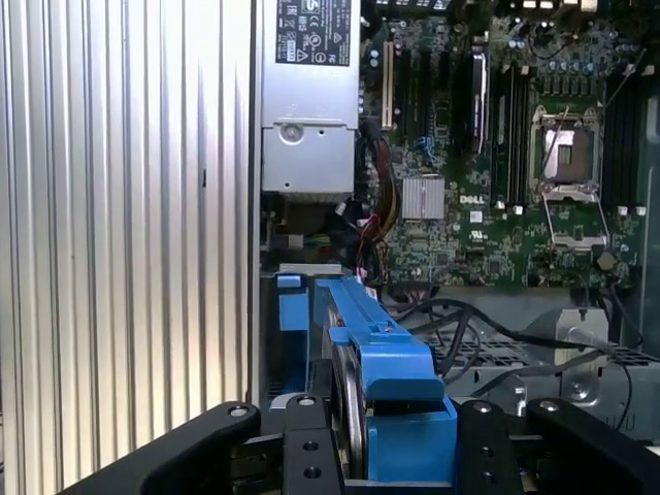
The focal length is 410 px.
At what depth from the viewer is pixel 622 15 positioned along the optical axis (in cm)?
42.5

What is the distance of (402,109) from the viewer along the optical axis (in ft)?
1.362

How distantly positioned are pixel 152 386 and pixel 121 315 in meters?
0.086

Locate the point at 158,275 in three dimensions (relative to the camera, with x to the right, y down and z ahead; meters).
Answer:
(-0.190, 0.028, 0.440)

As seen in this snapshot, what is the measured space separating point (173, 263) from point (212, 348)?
10.3 centimetres

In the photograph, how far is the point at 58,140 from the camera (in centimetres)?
42.8

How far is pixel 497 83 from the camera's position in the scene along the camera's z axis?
1.373 feet

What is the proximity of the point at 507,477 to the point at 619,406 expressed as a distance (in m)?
0.376

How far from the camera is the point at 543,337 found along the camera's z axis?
371mm

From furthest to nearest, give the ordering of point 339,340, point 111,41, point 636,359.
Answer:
point 111,41 > point 636,359 > point 339,340

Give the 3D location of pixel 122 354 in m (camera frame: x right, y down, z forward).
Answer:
(-0.230, 0.114, 0.439)

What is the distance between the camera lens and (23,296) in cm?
43.2

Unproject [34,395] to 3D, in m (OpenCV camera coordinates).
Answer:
(-0.324, 0.159, 0.435)

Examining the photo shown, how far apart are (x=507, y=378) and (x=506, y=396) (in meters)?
0.016

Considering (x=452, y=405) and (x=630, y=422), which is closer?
(x=452, y=405)

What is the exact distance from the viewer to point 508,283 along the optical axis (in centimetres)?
43.7

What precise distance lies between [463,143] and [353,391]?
1.074 ft

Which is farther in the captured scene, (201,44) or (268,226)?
(201,44)

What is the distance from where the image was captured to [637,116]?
0.431 metres

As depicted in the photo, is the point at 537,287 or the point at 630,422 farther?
the point at 537,287

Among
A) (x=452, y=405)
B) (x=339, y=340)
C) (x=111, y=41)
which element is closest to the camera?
(x=452, y=405)

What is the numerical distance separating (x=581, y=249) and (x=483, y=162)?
133mm

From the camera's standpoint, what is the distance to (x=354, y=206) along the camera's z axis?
0.394m
